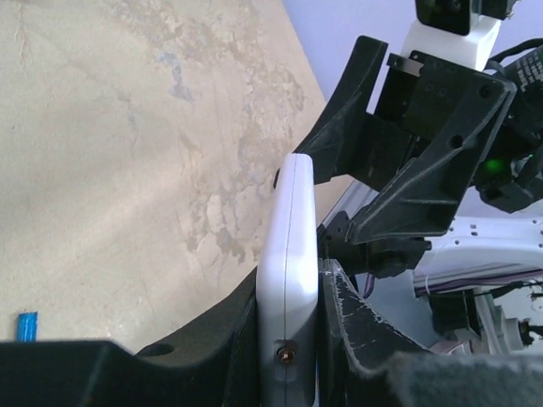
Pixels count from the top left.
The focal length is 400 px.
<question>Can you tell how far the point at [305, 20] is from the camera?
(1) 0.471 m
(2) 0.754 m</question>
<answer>2</answer>
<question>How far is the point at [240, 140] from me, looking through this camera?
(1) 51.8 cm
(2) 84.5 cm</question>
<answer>1</answer>
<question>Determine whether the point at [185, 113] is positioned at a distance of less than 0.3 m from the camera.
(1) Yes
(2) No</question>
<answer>2</answer>
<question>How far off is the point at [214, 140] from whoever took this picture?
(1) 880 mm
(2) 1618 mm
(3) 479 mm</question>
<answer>3</answer>
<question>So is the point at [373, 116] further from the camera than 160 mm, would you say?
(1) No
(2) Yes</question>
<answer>2</answer>
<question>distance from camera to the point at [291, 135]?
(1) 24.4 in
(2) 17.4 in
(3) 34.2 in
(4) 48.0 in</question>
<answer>1</answer>
